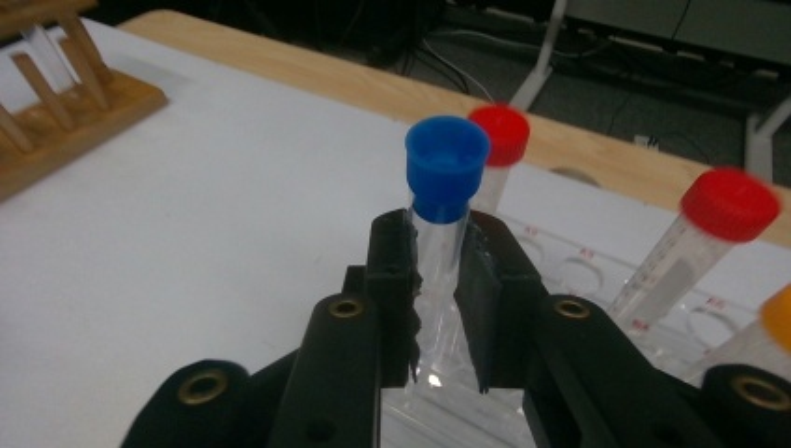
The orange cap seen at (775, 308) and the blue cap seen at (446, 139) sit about 3.9 in from each other.
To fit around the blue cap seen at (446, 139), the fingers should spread 0.5 in.
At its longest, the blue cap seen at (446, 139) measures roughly 0.8 in.
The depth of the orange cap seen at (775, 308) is 4.0 in.
